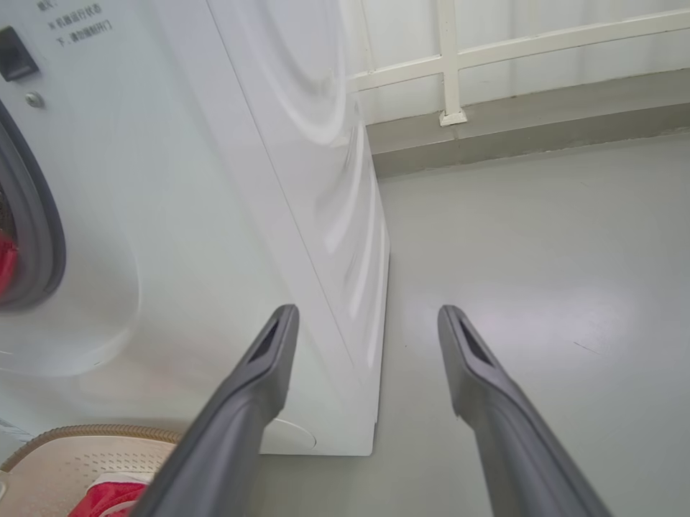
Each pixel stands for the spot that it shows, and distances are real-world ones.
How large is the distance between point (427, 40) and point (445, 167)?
0.35 m

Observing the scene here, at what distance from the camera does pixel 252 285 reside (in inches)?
9.41

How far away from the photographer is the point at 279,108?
26.2 centimetres

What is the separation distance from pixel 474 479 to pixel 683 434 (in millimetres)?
244

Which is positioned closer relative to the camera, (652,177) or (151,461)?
(151,461)

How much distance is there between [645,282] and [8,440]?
1139 mm

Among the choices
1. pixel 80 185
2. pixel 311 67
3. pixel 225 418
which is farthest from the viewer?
pixel 311 67

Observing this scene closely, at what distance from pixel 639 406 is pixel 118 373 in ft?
1.93

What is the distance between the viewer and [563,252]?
2.111 feet

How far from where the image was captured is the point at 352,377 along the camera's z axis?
0.36m

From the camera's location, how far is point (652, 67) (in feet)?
3.35

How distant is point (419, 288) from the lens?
0.66 meters

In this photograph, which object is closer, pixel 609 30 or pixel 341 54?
pixel 341 54

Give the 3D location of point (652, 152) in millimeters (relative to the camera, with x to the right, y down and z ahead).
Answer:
(741, -258, 828)

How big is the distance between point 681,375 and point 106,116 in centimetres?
63.2

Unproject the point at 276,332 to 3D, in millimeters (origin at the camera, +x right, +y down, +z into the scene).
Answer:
(-18, 19, 91)

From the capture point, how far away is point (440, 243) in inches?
29.85

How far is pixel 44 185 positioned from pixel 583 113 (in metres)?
1.12

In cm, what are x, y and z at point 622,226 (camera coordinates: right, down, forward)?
(53.2, -6.2, 65.7)

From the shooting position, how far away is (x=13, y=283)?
0.30 m

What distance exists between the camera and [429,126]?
1.11 metres

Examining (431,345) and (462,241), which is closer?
(431,345)

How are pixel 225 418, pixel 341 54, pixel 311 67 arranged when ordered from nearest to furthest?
pixel 225 418 → pixel 311 67 → pixel 341 54
